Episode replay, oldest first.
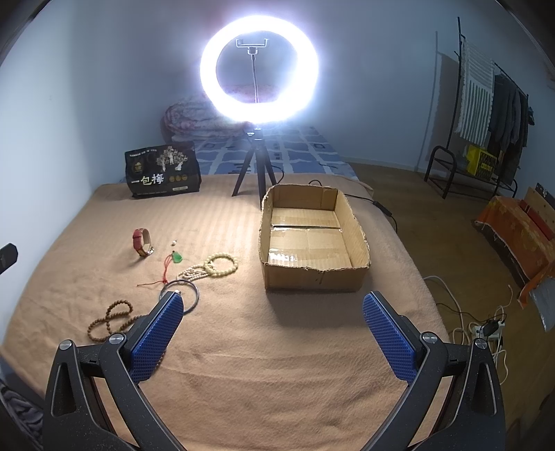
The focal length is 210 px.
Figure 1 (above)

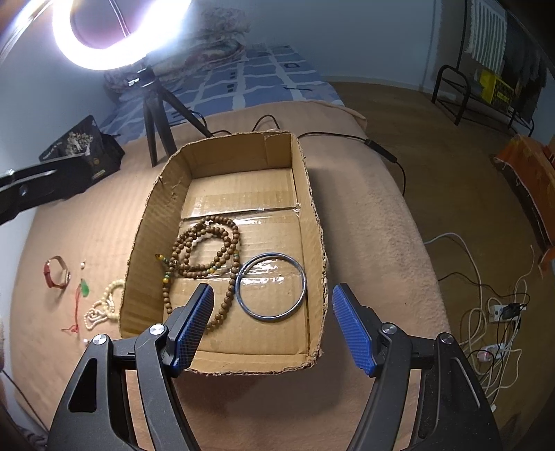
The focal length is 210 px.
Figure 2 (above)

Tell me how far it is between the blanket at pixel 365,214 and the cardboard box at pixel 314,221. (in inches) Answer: Approx. 4.2 in
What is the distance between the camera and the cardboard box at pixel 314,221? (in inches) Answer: Approx. 7.2 in
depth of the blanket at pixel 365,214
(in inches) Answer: Approx. 9.9 in
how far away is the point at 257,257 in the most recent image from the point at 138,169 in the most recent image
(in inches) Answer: Approx. 13.1 in
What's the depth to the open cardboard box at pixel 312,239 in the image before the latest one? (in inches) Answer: Approx. 16.9 in
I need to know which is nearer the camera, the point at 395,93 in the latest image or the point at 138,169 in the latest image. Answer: The point at 138,169 in the latest image
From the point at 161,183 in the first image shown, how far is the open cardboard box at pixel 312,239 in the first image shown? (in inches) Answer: Approx. 18.2 in
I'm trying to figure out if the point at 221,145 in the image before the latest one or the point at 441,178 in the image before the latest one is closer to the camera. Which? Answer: The point at 221,145 in the image before the latest one
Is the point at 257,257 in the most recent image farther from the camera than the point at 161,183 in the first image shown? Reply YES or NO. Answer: NO
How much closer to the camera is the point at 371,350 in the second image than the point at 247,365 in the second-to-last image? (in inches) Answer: 6.9 in
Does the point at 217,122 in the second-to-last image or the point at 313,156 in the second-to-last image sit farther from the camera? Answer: The point at 217,122 in the second-to-last image
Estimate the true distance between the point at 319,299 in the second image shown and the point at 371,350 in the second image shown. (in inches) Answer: Approx. 3.7 in
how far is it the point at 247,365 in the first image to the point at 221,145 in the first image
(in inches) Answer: Approx. 40.2 in
